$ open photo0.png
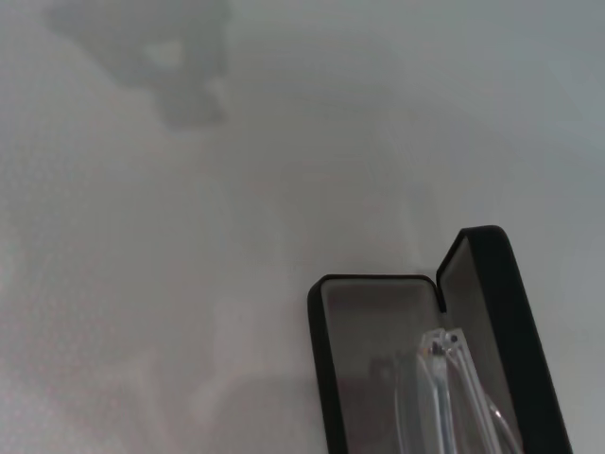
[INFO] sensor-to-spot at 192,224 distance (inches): 11
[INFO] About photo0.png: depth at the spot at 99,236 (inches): 10
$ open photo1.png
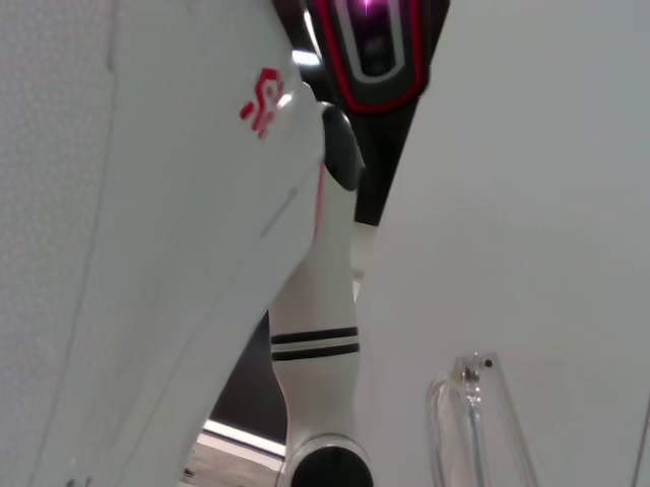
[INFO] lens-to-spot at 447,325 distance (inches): 32
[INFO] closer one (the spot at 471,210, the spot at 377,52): spot at 377,52
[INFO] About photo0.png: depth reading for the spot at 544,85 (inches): 17
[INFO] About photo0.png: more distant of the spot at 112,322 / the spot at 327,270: spot at 327,270
